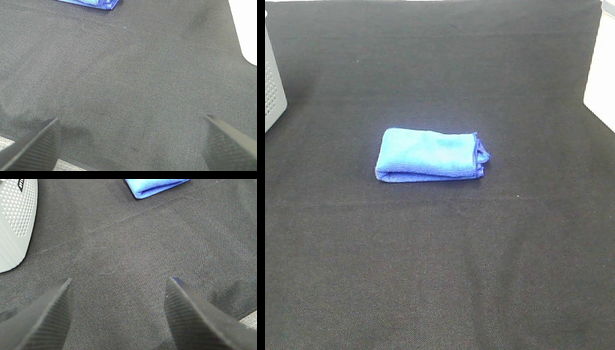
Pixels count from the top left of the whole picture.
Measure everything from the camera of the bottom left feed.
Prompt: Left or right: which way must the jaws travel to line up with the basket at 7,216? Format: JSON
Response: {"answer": "left"}

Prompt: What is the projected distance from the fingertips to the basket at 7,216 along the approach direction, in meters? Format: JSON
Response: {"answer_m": 0.266}

